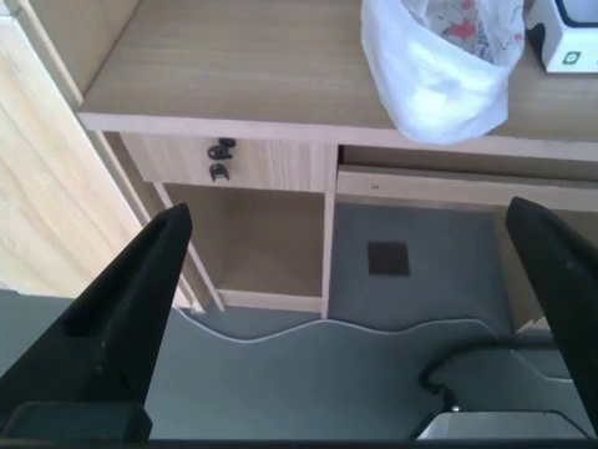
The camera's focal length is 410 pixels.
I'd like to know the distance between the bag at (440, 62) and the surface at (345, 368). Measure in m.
about 0.823 meters
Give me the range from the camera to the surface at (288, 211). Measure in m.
about 1.164 meters
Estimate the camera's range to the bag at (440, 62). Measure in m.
about 0.397 meters
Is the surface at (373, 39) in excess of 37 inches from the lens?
no
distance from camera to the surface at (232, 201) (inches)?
about 44.1 inches
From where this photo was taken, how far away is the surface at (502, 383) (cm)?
about 100.9 centimeters
